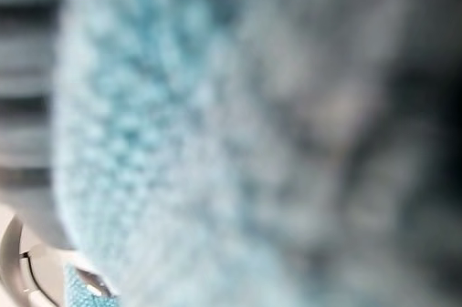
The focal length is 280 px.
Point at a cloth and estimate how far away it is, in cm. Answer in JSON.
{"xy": [255, 87], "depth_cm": 4.2}
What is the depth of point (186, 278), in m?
0.04
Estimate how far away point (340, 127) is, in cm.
3.8
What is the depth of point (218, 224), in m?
0.04
